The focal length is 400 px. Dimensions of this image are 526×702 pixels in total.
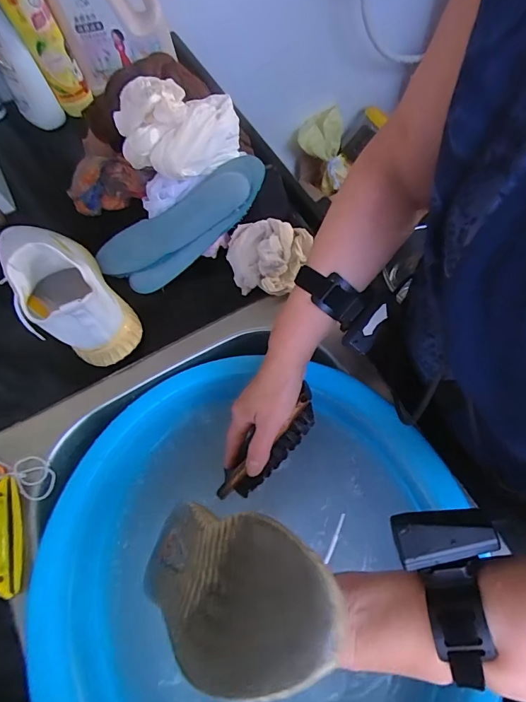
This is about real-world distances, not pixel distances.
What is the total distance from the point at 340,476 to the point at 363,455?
0.125ft

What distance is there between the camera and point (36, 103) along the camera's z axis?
67.8cm

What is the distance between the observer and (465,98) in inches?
7.46

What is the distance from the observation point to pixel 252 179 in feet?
1.755

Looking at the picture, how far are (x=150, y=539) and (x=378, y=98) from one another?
1.407 metres

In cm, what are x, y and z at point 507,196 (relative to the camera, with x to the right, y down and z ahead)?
(11.7, -7.4, 17.6)

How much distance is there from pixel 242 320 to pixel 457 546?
1.183ft

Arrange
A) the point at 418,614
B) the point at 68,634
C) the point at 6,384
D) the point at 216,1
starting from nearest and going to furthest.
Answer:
the point at 418,614, the point at 68,634, the point at 6,384, the point at 216,1

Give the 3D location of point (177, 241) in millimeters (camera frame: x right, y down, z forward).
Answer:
(-108, -149, 546)

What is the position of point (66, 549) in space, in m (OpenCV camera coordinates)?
(-0.207, 0.213, 0.478)

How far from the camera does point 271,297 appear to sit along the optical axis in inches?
21.37

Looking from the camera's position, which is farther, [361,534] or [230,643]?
[361,534]

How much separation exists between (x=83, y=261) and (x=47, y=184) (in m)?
0.398

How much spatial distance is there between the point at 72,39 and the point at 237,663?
2.699 feet

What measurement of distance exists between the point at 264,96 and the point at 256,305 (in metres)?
1.099

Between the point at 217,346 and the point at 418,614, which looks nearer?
the point at 418,614

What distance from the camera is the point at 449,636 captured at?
0.853ft

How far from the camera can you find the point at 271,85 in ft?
4.150

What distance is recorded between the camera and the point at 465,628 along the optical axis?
258 mm

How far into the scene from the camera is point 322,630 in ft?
0.738

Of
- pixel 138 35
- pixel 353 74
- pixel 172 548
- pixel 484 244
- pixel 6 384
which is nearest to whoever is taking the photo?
pixel 484 244

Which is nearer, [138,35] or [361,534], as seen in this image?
[361,534]

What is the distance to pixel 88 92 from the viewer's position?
69.9 cm
